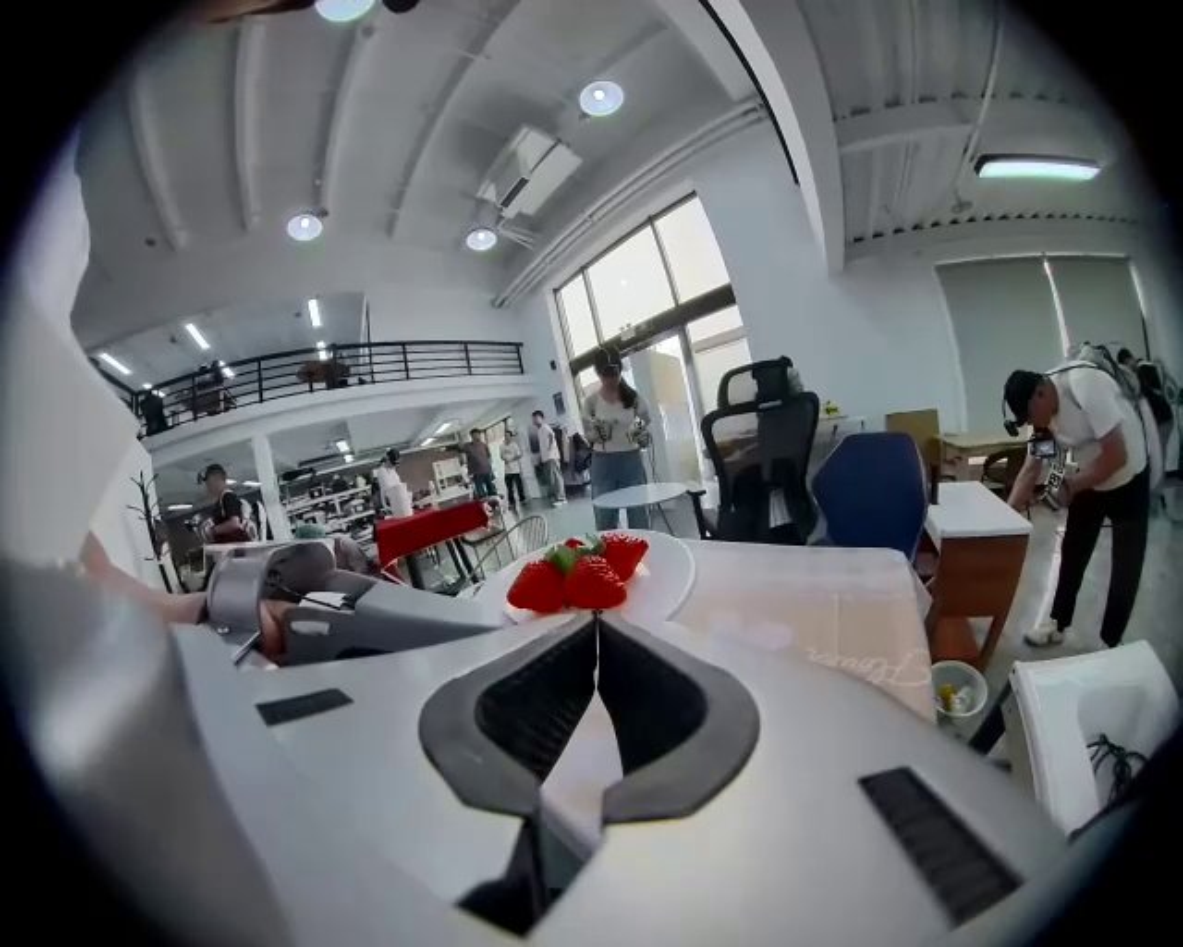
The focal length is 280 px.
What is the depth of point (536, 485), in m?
5.35
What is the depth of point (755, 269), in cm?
272.5
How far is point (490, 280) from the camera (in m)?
5.34
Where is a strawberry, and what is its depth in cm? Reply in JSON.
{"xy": [594, 587], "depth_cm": 13.8}
